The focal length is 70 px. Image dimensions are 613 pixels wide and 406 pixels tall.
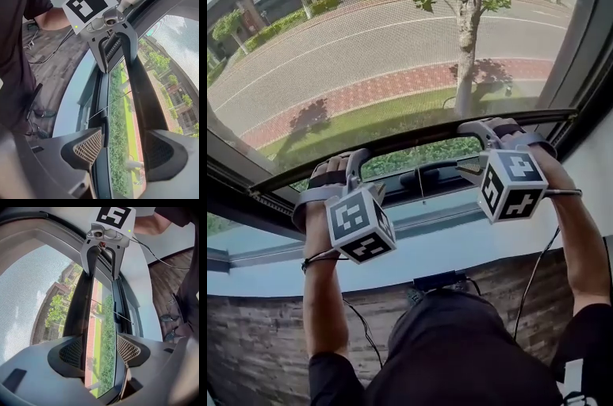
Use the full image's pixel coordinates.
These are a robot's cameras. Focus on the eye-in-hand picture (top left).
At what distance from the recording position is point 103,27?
0.358 ft

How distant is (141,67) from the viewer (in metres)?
0.13

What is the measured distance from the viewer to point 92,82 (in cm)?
70.4

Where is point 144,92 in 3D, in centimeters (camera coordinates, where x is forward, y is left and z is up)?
(11.0, -7.9, 1.2)

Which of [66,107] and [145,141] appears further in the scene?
[66,107]

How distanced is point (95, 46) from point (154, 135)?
0.639 feet

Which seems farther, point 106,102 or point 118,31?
point 106,102

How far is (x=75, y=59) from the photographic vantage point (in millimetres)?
1736

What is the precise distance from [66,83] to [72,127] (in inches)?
31.40

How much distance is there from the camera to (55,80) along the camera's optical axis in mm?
1301

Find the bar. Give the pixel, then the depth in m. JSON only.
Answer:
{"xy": [147, 108], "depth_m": 0.100}

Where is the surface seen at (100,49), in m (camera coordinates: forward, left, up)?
(0.147, 0.003, 0.113)

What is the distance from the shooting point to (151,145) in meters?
0.07

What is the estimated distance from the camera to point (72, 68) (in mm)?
1567

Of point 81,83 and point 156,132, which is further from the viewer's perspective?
point 81,83

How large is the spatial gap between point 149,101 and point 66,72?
1.65 m

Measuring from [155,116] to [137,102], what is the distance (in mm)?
39

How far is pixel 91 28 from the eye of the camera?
113 millimetres
